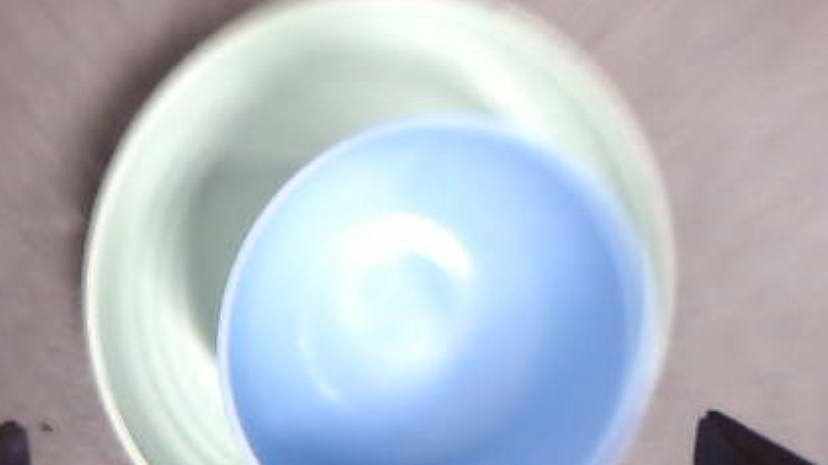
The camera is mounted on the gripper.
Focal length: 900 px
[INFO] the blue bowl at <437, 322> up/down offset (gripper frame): 7.8 centimetres down.
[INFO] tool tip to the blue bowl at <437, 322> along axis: 19.0 centimetres.
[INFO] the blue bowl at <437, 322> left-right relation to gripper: Right.
